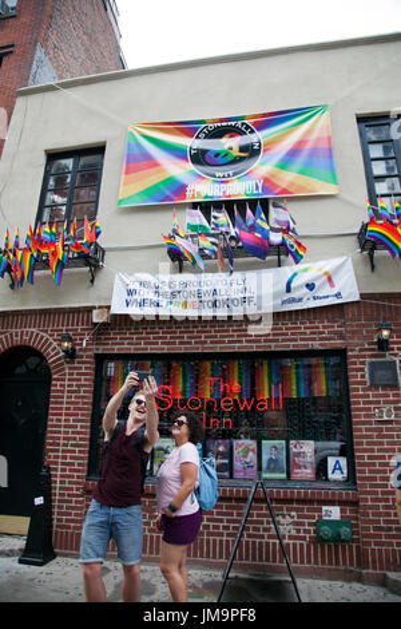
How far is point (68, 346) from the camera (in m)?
5.631
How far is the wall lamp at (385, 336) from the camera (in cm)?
484.4
